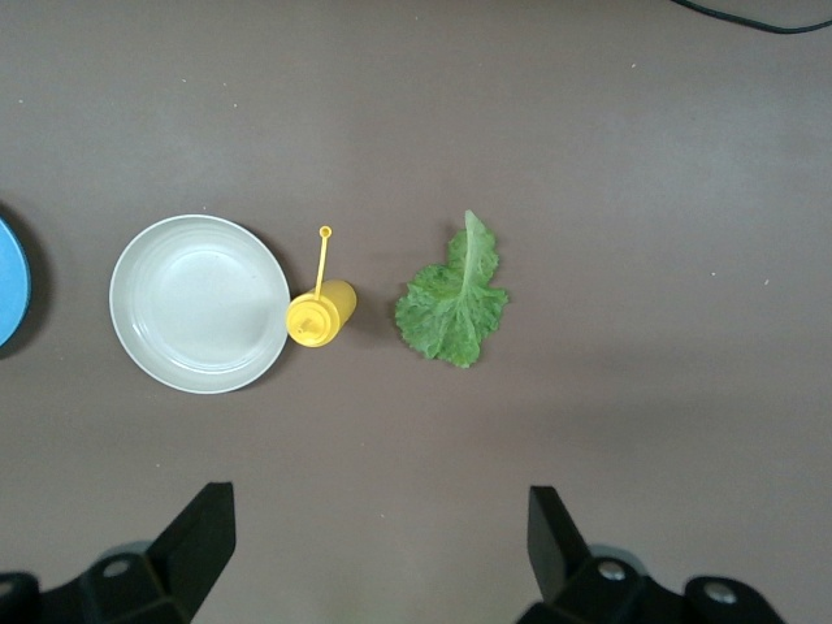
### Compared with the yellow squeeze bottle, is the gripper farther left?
no

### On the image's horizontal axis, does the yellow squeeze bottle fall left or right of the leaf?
left

